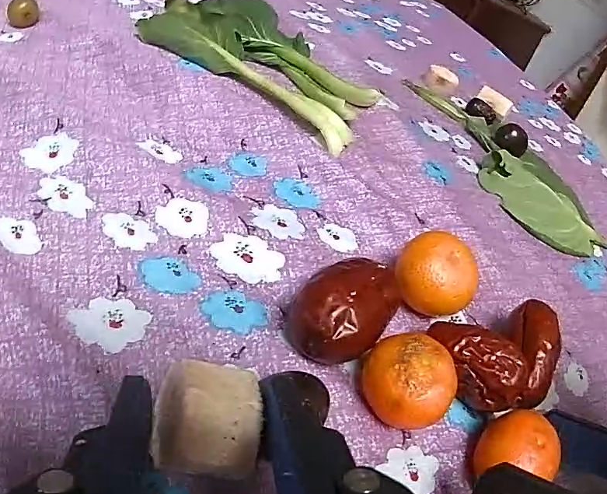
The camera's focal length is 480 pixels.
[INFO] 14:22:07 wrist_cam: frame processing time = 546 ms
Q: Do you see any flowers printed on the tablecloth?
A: Yes, the cloth has white and blue flowers printed on it.
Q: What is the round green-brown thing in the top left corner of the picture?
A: It looks like a small round fruit, perhaps a grape.
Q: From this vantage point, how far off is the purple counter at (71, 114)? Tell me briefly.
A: Maybe 8.3 inches.
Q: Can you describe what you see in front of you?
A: I see a purple flowered tablecloth with small oranges, wrinkled red-brown dates, leafy greens, a few dark round fruits and some pale chunks on it, with one pale chunk between my gripper's jaws.
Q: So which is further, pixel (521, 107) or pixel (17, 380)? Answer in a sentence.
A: Pixel (521, 107) lies farther out.
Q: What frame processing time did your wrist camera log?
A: The logged frame processing time was 546 ms.
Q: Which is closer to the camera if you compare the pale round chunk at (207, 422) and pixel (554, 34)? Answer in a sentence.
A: The nearer one is the pale round chunk at (207, 422).
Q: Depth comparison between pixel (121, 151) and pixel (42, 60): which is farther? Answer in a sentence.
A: It would be pixel (42, 60).
